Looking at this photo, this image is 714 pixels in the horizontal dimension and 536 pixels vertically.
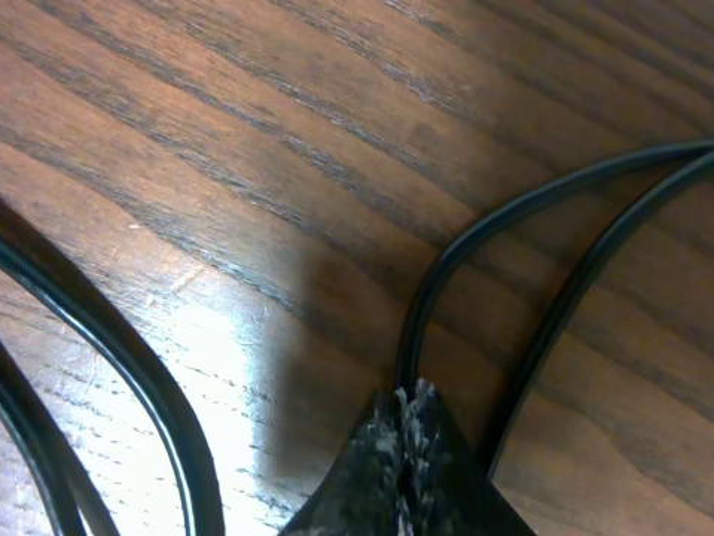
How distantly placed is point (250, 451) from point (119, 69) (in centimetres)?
7.8

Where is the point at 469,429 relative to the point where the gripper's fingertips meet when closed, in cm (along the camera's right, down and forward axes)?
(1.7, -0.1, 0.5)

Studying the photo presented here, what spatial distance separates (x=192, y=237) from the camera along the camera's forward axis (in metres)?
0.10

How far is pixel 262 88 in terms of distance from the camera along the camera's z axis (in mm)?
92

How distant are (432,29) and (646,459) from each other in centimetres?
10.0

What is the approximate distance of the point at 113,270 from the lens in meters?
0.10

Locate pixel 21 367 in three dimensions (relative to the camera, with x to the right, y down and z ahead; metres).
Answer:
(-0.066, 0.020, 0.100)

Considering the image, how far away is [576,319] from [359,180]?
2.06 inches

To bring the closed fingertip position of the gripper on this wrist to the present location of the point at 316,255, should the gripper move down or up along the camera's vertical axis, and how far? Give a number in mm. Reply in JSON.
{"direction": "up", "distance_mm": 37}

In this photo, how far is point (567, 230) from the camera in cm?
9.4

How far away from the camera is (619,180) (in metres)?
0.09

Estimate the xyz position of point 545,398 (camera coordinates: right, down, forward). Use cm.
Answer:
(3.9, 2.7, 9.8)

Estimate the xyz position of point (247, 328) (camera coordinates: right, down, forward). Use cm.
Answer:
(-2.2, 1.2, 9.8)

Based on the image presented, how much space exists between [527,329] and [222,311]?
0.06 meters

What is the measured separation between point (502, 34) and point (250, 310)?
0.07 m

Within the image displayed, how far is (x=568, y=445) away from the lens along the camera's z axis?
0.326 feet

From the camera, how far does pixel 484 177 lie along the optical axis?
0.306ft

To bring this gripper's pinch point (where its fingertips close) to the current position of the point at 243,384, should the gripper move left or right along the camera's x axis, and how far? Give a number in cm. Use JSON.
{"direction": "left", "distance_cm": 2.9}

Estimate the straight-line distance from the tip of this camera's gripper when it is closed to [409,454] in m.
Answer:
0.02

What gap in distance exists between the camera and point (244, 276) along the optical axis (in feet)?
0.32

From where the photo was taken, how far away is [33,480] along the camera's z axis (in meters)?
0.10
